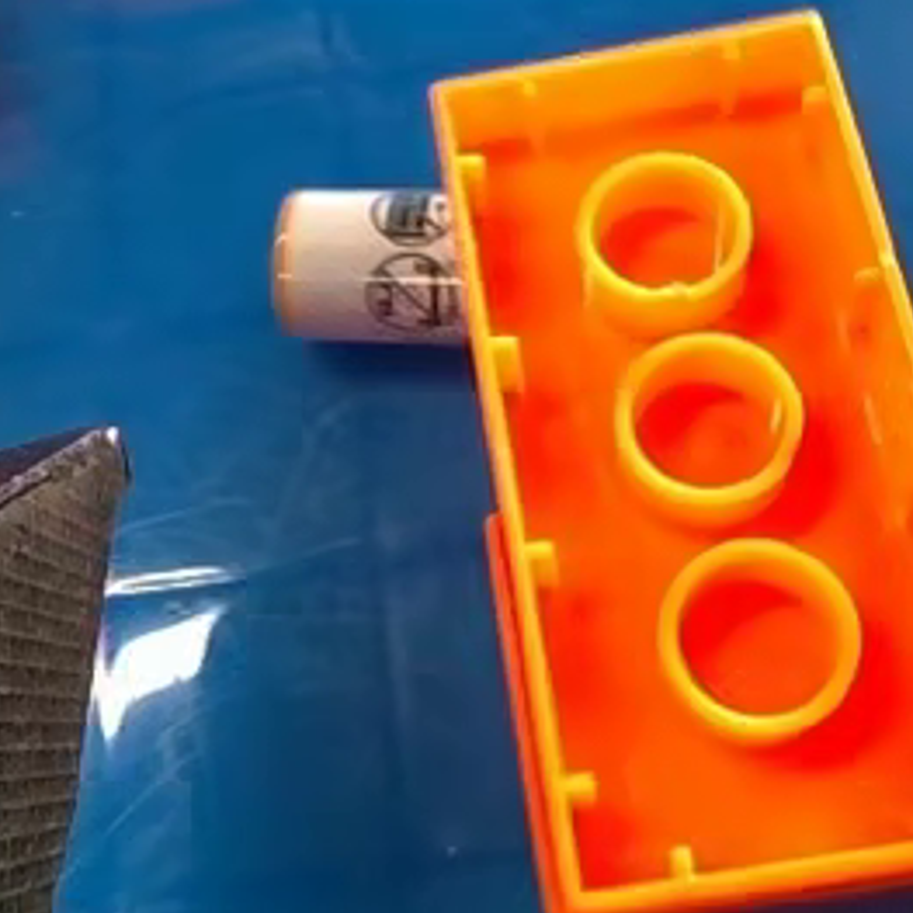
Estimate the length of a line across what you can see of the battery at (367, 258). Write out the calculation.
Physical size ≈ 1.4 cm
Edge pixels: (367, 192), (367, 341)
Size in the image = 341 - 192 = 149 px
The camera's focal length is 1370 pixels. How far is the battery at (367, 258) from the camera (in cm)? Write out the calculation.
Distance = focal length · physical size / size in the image = 1370 · 1.4 / 149 = 12.9 cm
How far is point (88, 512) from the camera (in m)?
0.098
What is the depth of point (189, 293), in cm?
13.9
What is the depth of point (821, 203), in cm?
11.4
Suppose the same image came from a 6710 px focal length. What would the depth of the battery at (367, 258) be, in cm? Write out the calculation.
Distance = focal length · physical size / size in the image = 6710 · 1.4 / 149 = 63.0 cm
